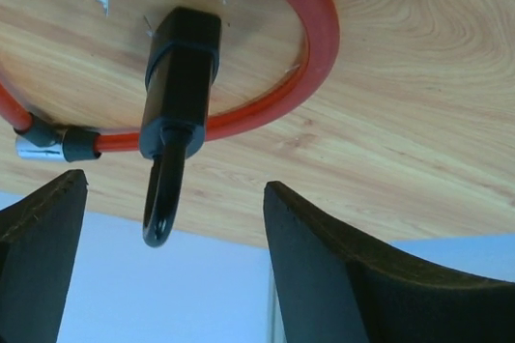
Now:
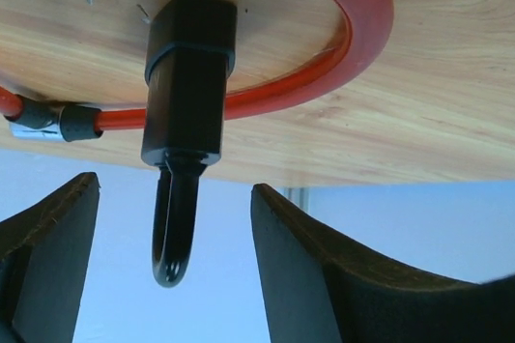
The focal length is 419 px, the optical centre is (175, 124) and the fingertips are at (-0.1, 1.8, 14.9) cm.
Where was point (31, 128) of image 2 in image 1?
[36, 147]
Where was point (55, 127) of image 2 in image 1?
[58, 147]
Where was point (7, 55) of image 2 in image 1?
[27, 68]
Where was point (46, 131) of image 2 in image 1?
[49, 151]
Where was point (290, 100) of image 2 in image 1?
[268, 116]
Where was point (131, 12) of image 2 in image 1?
[138, 24]
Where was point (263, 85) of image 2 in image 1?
[245, 106]
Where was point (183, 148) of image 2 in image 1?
[175, 118]
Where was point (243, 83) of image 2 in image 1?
[228, 104]
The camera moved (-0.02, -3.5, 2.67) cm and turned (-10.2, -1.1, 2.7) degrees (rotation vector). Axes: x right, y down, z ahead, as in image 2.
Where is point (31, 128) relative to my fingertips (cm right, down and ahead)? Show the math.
In image 1: (36, 147)
Lens distortion: small
Without the rotation = (36, 147) rotated by (10.2, 1.1, -2.7) degrees = (44, 79)
Disparity in y = 79 - 128 = -49 px
Pixels from centre = 79 - 124 = -45 px
Depth = (focal length * move down - pixels from centre * move ahead) / disparity = (419 * (-3.5) - (-45) * 2.67) / (-49) = (-1466.5 - (-120.15)) / (-49) = -1346.35 / (-49) = 27.5 cm
Right of the camera = (x - centre x) * depth / focal length = (31 - 175) * 27.5 / 419 = -9.5 cm
Down from the camera = (y - centre y) * depth / focal length = (128 - 124) * 27.5 / 419 = 0.3 cm
Offset = (right, down, depth) - fingertips = (-9.5, 0.3, 27.5) - (-0.1, 1.8, 14.9) = (-9.4, -1.5, 12.6) cm
Would closing now pinch that exact spot? no
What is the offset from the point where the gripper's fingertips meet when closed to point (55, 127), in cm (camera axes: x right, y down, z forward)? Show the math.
In image 1: (58, 147)
Lens distortion: small
Without the rotation = (58, 147) rotated by (10.2, 1.1, -2.7) degrees = (66, 78)
Disparity in y = 78 - 127 = -49 px
Pixels from centre = 78 - 124 = -46 px
Depth = (focal length * move down - pixels from centre * move ahead) / disparity = (419 * (-3.5) - (-46) * 2.67) / (-49) = (-1466.5 - (-122.82)) / (-49) = -1343.68 / (-49) = 27.4 cm
Right of the camera = (x - centre x) * depth / focal length = (55 - 175) * 27.4 / 419 = -7.8 cm
Down from the camera = (y - centre y) * depth / focal length = (127 - 124) * 27.4 / 419 = 0.2 cm
Offset = (right, down, depth) - fingertips = (-7.8, 0.2, 27.4) - (-0.1, 1.8, 14.9) = (-7.7, -1.6, 12.5) cm
Would closing now pinch that exact spot? no
